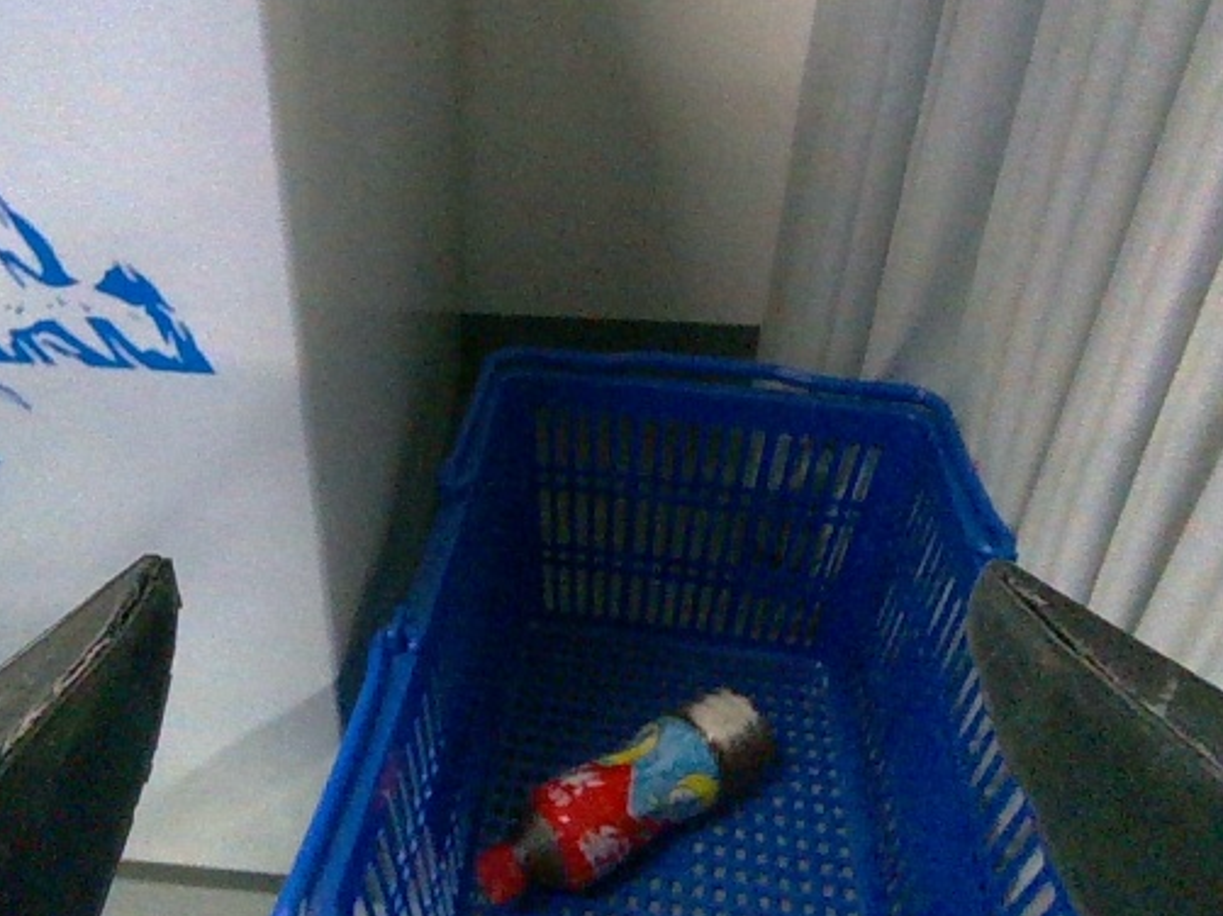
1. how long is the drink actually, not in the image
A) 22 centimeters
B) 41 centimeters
A) 22 centimeters
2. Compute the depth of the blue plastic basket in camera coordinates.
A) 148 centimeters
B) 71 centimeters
B) 71 centimeters
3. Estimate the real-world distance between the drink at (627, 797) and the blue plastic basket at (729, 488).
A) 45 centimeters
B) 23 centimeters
B) 23 centimeters
